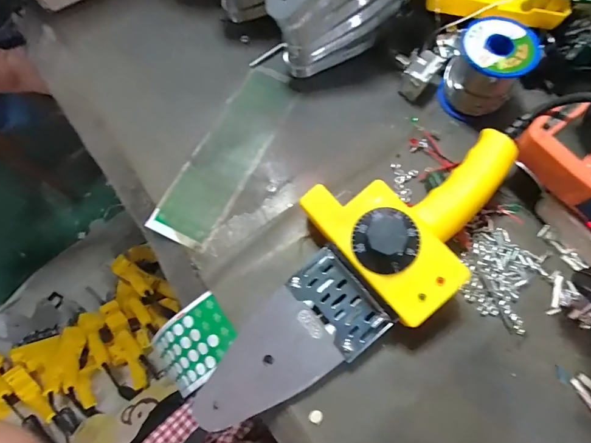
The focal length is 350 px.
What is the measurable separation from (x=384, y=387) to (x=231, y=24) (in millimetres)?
395

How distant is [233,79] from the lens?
0.365 metres

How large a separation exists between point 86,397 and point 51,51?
2.853ft

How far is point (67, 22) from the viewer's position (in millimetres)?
396

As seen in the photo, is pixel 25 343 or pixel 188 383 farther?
pixel 25 343

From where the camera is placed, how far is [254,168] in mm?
330

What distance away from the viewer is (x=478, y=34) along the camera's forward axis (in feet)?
0.999

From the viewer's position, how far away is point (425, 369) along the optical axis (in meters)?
0.262

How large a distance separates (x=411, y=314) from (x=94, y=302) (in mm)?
1058

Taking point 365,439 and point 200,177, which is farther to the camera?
point 200,177

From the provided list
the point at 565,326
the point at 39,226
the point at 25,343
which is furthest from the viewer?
the point at 39,226

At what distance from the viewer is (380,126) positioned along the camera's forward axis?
34.7cm

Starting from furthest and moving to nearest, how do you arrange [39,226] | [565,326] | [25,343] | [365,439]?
1. [39,226]
2. [25,343]
3. [565,326]
4. [365,439]

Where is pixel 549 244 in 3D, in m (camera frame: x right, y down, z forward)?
(0.223, 0.020, 0.296)

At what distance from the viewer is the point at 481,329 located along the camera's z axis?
0.274 meters

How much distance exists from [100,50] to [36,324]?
3.224ft

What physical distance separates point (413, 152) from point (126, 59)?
290 millimetres

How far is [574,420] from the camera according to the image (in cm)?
24.8

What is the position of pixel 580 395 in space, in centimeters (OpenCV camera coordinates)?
(21.9, 13.3, 25.2)

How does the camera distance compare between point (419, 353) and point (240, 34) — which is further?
point (240, 34)

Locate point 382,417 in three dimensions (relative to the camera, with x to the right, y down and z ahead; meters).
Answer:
(0.064, 0.145, 0.250)

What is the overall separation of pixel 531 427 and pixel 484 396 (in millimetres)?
39

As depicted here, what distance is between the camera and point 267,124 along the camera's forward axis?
346mm
